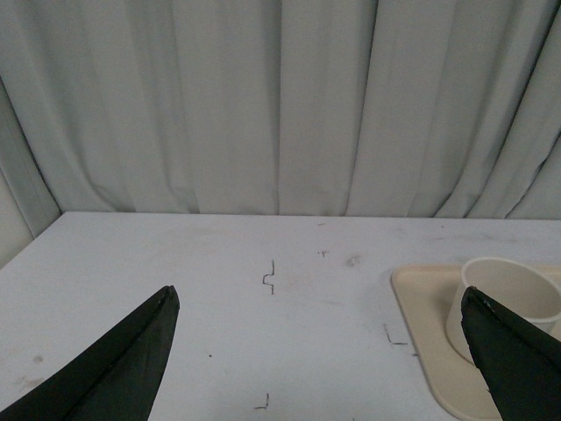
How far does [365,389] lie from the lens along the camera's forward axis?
35.0cm

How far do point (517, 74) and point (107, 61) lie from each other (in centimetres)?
55.5

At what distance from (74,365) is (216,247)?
488 mm

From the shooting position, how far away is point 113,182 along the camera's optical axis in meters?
0.601

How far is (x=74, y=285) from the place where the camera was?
48.1cm

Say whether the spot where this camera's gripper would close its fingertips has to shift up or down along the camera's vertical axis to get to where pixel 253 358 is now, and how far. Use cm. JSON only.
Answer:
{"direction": "down", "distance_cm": 13.5}

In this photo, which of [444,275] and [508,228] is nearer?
[444,275]

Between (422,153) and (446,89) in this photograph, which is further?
(422,153)

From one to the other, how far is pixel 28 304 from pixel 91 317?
0.095 metres

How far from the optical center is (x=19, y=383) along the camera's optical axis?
0.355m

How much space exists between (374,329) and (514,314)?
0.351 meters

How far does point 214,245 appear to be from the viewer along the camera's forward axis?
55.6 centimetres

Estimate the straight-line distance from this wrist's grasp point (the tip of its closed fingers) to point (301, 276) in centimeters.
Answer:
39.9

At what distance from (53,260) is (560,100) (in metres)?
0.766

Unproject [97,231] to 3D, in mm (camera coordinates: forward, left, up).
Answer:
(591, 310, -26)

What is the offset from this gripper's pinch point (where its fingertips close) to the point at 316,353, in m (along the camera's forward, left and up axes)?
(0.284, -0.032, -0.132)

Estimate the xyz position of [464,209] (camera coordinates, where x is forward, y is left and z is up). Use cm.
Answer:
(61.3, -32.4, 1.1)

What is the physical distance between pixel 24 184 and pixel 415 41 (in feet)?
2.016

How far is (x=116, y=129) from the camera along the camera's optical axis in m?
0.524

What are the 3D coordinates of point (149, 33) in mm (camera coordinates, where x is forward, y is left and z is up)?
(459, 173, 241)

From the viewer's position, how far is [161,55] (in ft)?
1.563

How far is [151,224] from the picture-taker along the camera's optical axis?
60.6 centimetres

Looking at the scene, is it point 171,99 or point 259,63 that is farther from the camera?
point 171,99

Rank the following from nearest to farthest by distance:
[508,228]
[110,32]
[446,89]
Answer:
[110,32], [446,89], [508,228]

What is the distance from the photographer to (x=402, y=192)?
1.928ft

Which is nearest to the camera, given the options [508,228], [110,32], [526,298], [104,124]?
[526,298]

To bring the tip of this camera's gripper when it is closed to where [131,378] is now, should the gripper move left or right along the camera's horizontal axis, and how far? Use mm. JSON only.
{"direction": "left", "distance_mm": 41}
